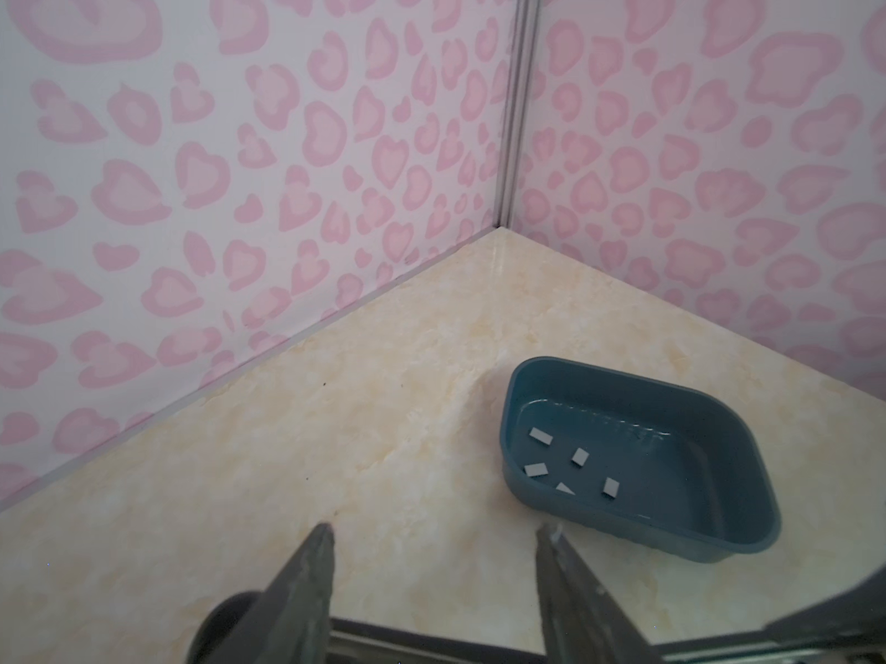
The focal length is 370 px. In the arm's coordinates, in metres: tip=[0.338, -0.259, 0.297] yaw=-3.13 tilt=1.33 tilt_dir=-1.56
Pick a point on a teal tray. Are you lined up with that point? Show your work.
Teal tray: at (633, 379)
Going straight down, the gripper lands: below the image
Error right in the image: about 0.236 m
Error up in the image: about 0.251 m
Image right, in the arm's axes = (cos(yaw), sin(yaw)) = (cos(-3.13), sin(-3.13)) = (-1.000, -0.012)
Image up, in the arm's axes = (-sin(yaw), cos(yaw)) = (0.012, -1.000)
Move = error right * image right + error up * image up = 0.236 * (-1.000, -0.012) + 0.251 * (0.012, -1.000) = (-0.233, -0.254) m
New position = tip + move = (0.338, -0.259) + (-0.233, -0.254) = (0.105, -0.513) m
Length of the move = sqrt((-0.233)^2 + (-0.254)^2) = 0.345 m
Lined up (within 0.02 m)? 0.345 >= 0.02, so no
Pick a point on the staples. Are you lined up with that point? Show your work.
Staples: at (580, 457)
Going straight down, the gripper lands: below the image
Error right in the image: about 0.172 m
Error up in the image: about 0.194 m
Image right, in the arm's axes = (cos(yaw), sin(yaw)) = (cos(-3.13), sin(-3.13)) = (-1.000, -0.012)
Image up, in the arm's axes = (-sin(yaw), cos(yaw)) = (0.012, -1.000)
Move = error right * image right + error up * image up = 0.172 * (-1.000, -0.012) + 0.194 * (0.012, -1.000) = (-0.170, -0.196) m
New position = tip + move = (0.338, -0.259) + (-0.170, -0.196) = (0.168, -0.455) m
Length of the move = sqrt((-0.170)^2 + (-0.196)^2) = 0.259 m
Lined up (within 0.02 m)? 0.259 >= 0.02, so no
